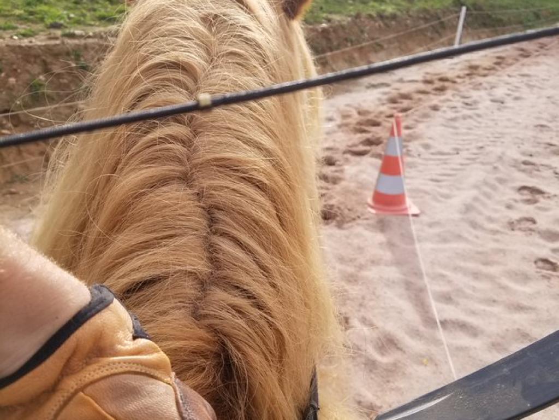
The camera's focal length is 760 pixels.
Q1. What would the orange and white traffic cone seen at column 392, row 179 measure tip to tip? Give it in feet. Tell me briefly.
A1. Maybe 1.6 feet.

Q2. what depth is the orange and white traffic cone seen at column 392, row 179 at
Give it in feet. Tell me briefly.
A2. 12.0 feet or so.

